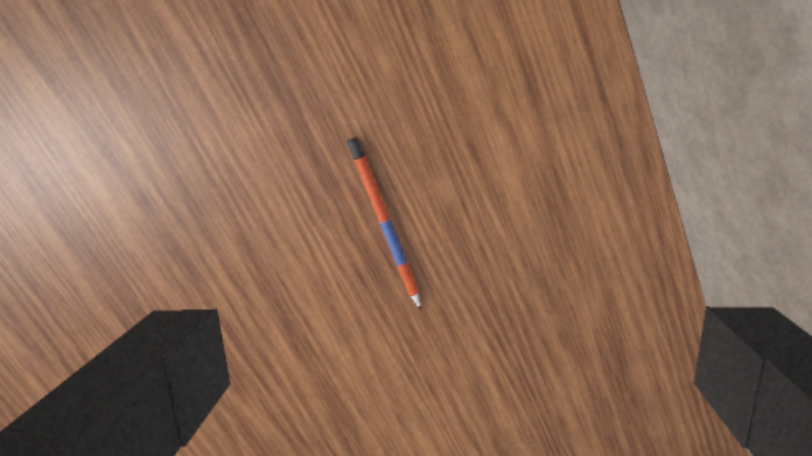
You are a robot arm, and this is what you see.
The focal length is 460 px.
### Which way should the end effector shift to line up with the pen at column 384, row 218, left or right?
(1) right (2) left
2

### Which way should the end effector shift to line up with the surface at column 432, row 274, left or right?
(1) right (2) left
2

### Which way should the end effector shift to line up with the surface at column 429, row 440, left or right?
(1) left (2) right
1

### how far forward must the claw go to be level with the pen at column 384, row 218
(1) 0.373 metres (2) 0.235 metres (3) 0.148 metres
2

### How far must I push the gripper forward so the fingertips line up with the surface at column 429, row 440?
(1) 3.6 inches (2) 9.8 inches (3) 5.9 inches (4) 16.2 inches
2

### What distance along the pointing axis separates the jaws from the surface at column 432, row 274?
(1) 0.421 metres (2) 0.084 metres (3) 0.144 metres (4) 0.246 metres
4

